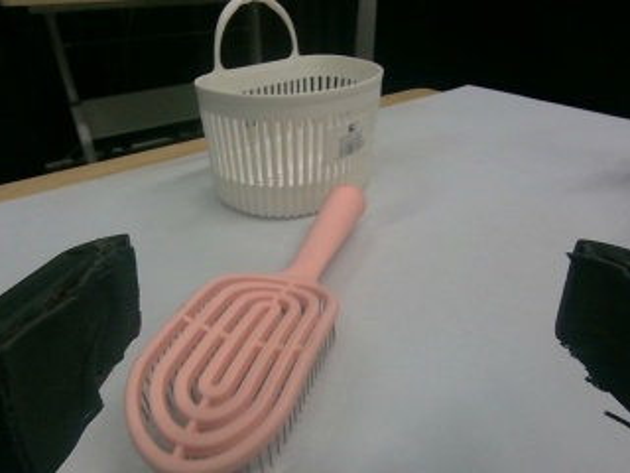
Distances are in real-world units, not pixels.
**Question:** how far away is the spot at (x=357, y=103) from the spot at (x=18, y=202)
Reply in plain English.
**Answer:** roughly 31.5 cm

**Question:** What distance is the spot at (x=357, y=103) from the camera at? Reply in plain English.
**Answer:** 32.3 cm or so.

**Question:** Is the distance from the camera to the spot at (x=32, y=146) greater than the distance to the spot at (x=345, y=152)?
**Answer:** Yep

